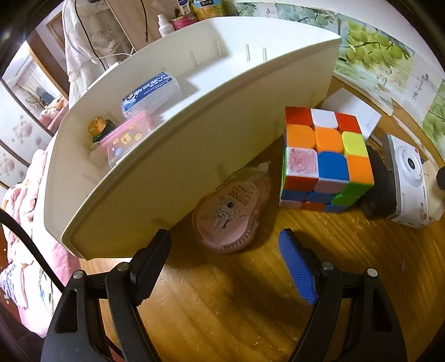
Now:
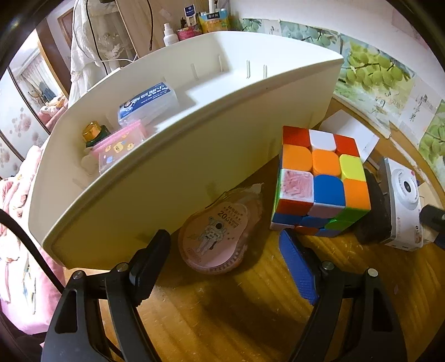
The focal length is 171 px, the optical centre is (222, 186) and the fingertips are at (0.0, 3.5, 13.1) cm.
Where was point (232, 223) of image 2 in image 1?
[243, 202]
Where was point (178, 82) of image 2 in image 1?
[179, 70]
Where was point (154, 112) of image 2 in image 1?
[158, 101]
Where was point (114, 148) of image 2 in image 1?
[121, 140]
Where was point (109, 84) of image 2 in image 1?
[110, 79]
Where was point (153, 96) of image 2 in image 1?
[155, 86]
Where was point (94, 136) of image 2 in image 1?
[100, 131]
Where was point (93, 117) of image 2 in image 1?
[97, 112]
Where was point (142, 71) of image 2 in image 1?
[141, 63]
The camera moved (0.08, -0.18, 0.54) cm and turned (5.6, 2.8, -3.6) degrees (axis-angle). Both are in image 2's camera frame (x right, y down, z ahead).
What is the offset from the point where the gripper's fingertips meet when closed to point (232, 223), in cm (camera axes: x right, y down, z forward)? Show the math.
Match in image 1: (243, 202)
Lens distortion: small
Without the rotation = (243, 202) rotated by (-5.6, -2.8, 3.6) degrees = (233, 220)
Disparity in y = 220 - 223 = -3 px, too small to triangulate
Depth ~ 11.4 cm
Right of the camera = (x - centre x) * depth / focal length = (232 - 222) * 11.4 / 171 = 0.7 cm
Down from the camera = (y - centre y) * depth / focal length = (223 - 186) * 11.4 / 171 = 2.5 cm
Offset = (right, down, depth) - fingertips = (0.7, 2.5, 11.4) - (0.0, 3.5, 13.1) = (0.7, -1.0, -1.7) cm
Between the fingers? maybe
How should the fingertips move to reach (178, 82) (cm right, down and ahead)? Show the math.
Match in image 1: (179, 70)
Lens distortion: too large to triangulate
Depth ~ 25.7 cm
Right of the camera ~ -7.9 cm
Down from the camera ~ -18.5 cm
Offset = (right, down, depth) - fingertips = (-7.9, -18.5, 25.7) - (0.0, 3.5, 13.1) = (-7.9, -22.0, 12.6) cm
Between the fingers? no
